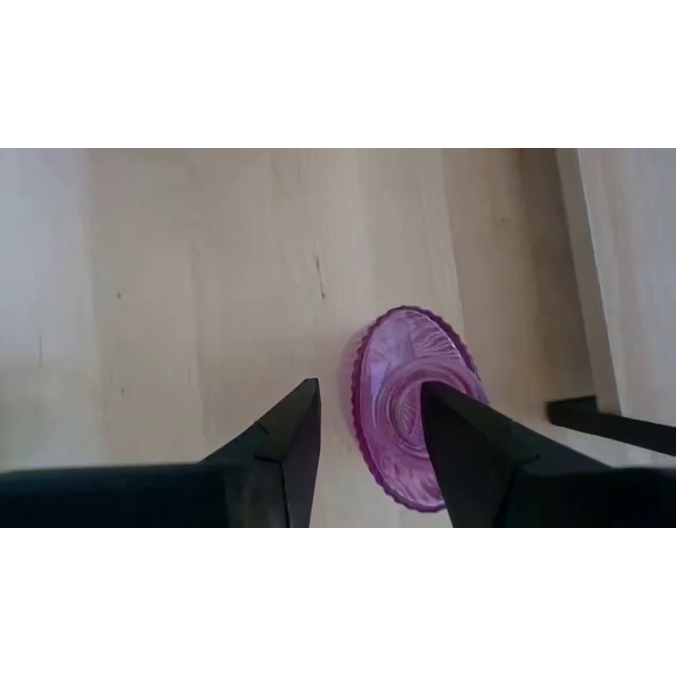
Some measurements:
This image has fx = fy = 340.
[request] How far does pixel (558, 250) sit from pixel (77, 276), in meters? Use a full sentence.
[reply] The distance of pixel (77, 276) from pixel (558, 250) is about 0.25 meters.
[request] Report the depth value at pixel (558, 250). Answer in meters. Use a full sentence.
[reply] In this image, the depth of pixel (558, 250) is roughly 0.19 meters.
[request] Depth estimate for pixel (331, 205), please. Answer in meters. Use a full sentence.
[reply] In camera coordinates, pixel (331, 205) has a depth of 0.18 meters.
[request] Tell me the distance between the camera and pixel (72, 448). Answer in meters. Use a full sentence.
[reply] The estimated depth of pixel (72, 448) from the camera is 0.16 meters.
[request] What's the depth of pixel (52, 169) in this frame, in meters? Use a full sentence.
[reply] The range from the camera to pixel (52, 169) is 0.17 meters.
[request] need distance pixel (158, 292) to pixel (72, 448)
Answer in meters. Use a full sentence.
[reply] A string stretched from pixel (158, 292) to pixel (72, 448) would measure 0.09 meters.
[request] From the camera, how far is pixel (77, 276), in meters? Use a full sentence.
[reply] The scene depth at pixel (77, 276) is 0.17 meters.
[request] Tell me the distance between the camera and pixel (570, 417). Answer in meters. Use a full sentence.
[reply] Pixel (570, 417) has a depth from the camera of 0.17 meters.
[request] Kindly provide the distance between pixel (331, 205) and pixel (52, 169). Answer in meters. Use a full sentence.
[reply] Measured point to point, pixel (331, 205) and pixel (52, 169) are 0.14 meters apart.
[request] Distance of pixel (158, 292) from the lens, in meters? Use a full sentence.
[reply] Relative to the camera, pixel (158, 292) sits at a depth of 0.17 meters.
